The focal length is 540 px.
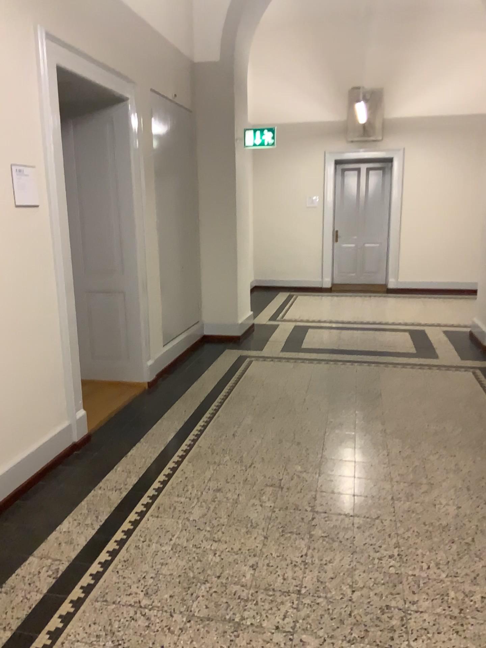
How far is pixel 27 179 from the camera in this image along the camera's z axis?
9.54 feet

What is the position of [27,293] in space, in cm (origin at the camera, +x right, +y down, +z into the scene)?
(-119, -13, 299)

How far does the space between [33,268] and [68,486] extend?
4.02 ft

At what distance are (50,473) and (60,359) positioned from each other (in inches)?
26.4

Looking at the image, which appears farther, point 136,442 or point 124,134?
point 124,134

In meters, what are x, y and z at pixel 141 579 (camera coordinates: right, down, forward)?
(-0.41, 1.08, 2.21)

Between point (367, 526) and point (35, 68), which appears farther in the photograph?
point (35, 68)

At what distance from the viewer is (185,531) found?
2.53 metres

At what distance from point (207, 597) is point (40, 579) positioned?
70 centimetres

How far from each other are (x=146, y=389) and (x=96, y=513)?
6.09 ft

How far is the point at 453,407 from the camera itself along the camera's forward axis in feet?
13.3

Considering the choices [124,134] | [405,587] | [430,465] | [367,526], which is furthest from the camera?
[124,134]

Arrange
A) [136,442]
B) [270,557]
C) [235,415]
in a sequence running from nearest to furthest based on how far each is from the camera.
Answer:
1. [270,557]
2. [136,442]
3. [235,415]

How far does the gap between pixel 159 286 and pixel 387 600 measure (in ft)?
11.1

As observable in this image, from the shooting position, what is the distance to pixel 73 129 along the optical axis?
4289 millimetres

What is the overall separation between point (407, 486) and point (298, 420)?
1.07 m

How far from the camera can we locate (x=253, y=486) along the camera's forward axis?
2953mm

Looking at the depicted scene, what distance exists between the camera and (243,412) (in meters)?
4.00

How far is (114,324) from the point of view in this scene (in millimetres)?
4551

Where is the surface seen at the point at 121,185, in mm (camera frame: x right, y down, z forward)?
(-966, -1059, 4301)

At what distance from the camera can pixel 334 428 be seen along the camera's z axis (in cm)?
373

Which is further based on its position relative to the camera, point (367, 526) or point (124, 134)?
point (124, 134)

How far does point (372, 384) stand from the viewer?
15.1 feet
